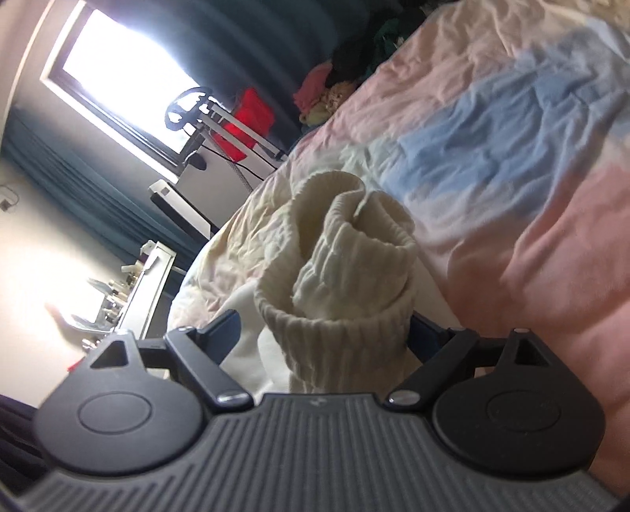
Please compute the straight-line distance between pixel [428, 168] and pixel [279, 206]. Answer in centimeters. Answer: About 34.4 cm
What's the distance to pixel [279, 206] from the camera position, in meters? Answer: About 0.579 m
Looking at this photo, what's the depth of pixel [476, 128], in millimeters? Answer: About 273 mm
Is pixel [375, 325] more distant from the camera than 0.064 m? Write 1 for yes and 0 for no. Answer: 1
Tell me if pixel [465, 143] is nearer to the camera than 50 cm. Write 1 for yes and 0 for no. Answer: 1
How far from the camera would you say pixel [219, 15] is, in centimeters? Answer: About 113.3 cm
